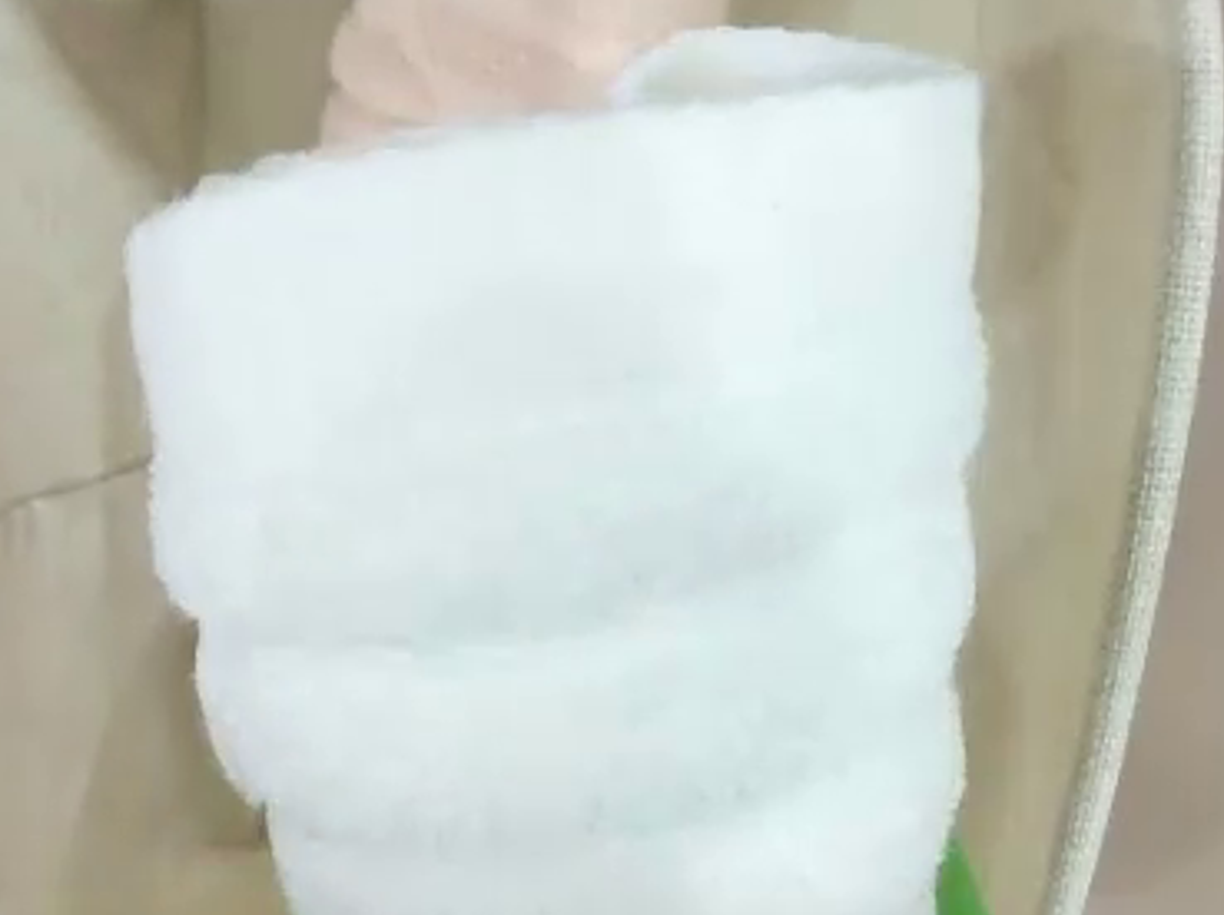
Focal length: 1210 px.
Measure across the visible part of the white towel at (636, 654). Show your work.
Physical size ≈ 6.4 cm
Endpoints: (196, 666), (956, 647)
Apparent size = √((956 - 196)² + (666 - 647)²) = 760 px
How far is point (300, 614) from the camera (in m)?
0.087
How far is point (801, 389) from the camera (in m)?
0.083
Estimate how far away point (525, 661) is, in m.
0.086
